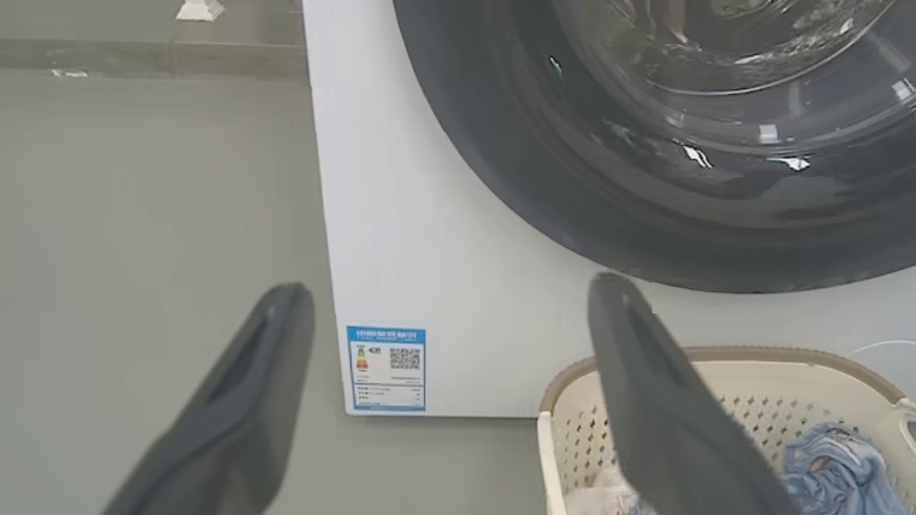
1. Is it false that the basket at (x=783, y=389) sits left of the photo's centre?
yes
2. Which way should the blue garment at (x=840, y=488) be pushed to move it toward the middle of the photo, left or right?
left
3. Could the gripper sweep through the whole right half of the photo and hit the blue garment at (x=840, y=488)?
yes
